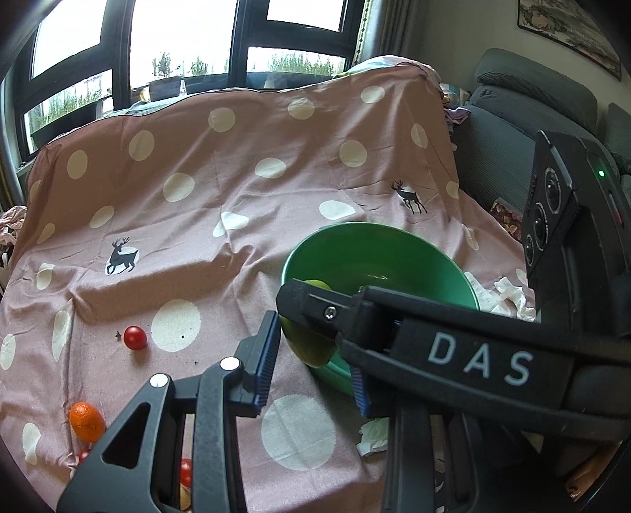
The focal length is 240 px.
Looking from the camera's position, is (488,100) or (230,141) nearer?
(230,141)

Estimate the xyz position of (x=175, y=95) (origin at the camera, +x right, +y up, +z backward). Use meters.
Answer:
(-0.703, 0.813, -0.852)

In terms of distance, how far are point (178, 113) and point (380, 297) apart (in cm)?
58.9

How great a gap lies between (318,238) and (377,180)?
32.5 centimetres

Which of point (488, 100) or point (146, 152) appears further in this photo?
point (488, 100)

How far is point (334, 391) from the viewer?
203 mm

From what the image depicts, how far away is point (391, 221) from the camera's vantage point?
44.3 centimetres

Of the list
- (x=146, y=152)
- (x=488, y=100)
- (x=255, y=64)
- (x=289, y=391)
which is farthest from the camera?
(x=255, y=64)

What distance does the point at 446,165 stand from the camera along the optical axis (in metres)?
0.561

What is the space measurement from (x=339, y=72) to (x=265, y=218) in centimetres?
131.2

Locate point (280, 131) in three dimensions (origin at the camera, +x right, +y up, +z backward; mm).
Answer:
(-84, 298, -508)

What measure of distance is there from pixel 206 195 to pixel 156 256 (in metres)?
0.161

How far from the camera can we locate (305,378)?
0.188m

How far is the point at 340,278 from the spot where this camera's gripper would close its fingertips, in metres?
0.168

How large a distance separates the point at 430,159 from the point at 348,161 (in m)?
0.223

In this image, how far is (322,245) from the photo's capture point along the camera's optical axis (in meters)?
0.272

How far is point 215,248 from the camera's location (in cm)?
29.3

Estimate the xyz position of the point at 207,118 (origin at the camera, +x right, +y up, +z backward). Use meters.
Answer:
(-0.247, 0.316, -0.444)

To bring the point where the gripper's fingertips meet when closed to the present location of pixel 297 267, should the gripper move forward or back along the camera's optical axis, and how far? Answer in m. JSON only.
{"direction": "forward", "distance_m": 0.109}

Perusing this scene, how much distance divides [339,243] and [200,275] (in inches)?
6.91

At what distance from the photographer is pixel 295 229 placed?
0.386 meters

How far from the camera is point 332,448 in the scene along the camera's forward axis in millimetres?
145

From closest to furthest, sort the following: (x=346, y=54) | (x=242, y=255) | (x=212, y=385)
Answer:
(x=212, y=385)
(x=242, y=255)
(x=346, y=54)

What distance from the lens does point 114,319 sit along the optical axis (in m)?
0.222

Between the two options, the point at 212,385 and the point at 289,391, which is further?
the point at 289,391

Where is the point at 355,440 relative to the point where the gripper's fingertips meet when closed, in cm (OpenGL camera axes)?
(3.4, -12.3, -3.4)

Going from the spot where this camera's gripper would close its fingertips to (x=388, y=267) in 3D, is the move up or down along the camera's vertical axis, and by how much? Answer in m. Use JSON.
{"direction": "up", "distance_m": 0.023}
